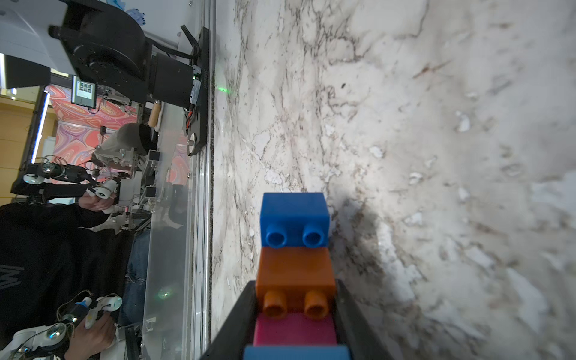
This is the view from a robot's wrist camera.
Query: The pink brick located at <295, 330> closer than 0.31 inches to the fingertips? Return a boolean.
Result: false
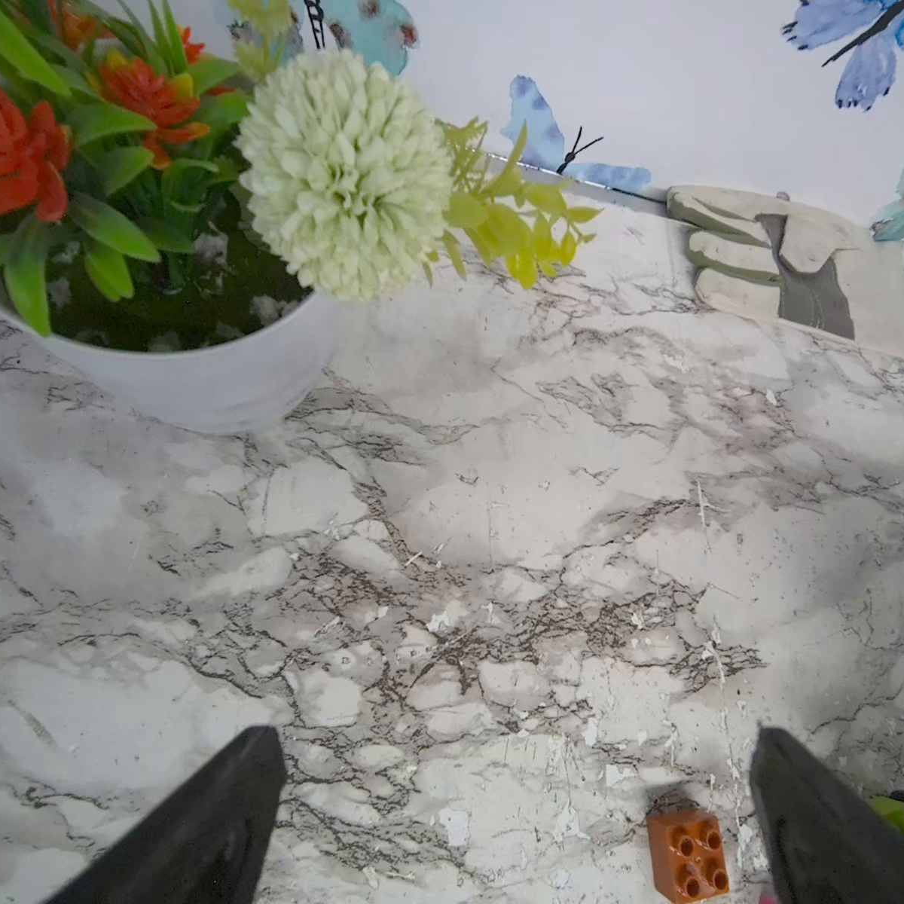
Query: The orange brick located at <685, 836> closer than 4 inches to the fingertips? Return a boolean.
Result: false
